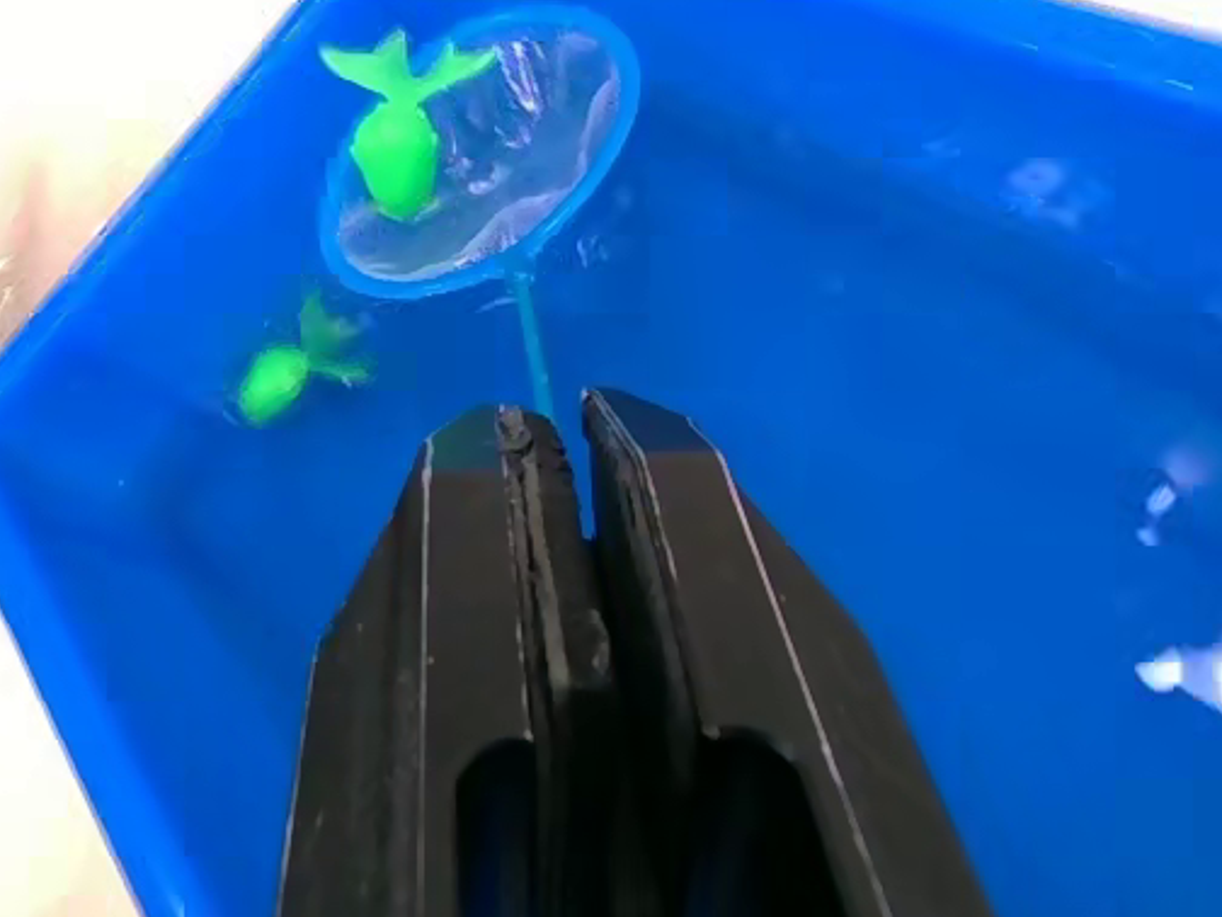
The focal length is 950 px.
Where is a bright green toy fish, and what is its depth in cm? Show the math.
Pixel: (282, 369)
Edges: (263, 424), (350, 323)
Apparent span = √((350 − 263)² + (424 − 323)²) = 133 px
Physical span ≈ 3.5 cm
Distance = focal length × physical span ÷ apparent span = 950 × 3.5 ÷ 133 = 25.0 cm
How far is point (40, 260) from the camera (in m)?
0.386
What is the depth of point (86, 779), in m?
0.160
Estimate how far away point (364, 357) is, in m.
0.242
